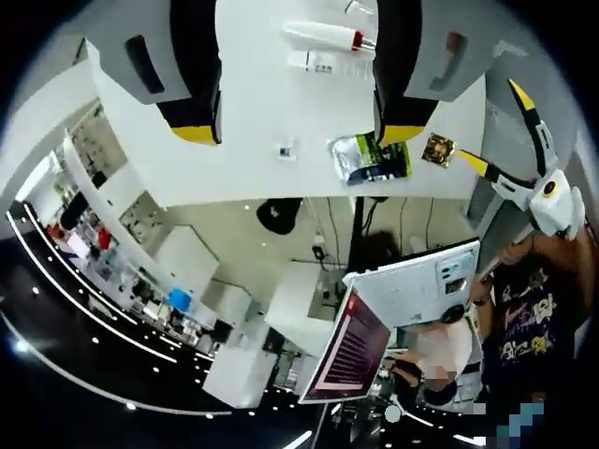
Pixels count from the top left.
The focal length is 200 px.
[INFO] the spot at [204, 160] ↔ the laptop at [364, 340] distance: 621 mm
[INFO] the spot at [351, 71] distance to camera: 249 mm
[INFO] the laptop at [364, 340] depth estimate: 369 mm
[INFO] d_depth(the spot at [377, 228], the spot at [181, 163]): 961 mm
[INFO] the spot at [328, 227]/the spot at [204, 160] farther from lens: The spot at [328, 227]
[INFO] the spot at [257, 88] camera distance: 317 mm
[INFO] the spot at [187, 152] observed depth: 494 mm
